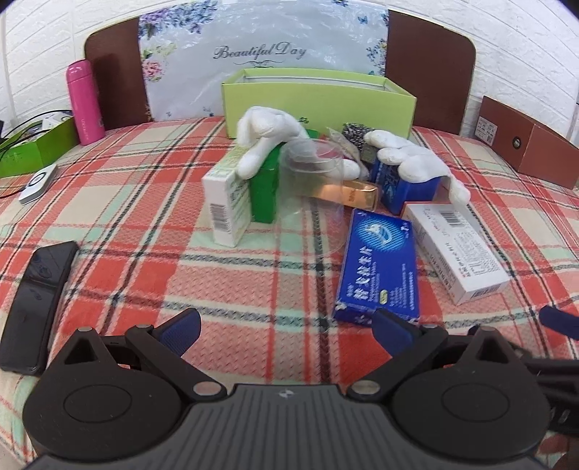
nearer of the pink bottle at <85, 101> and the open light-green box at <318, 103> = open light-green box
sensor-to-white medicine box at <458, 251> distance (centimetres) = 20
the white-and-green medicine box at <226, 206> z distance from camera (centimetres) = 19
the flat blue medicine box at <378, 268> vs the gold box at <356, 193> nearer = flat blue medicine box
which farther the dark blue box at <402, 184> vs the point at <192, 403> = dark blue box at <402, 184>
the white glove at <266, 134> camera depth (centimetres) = 18
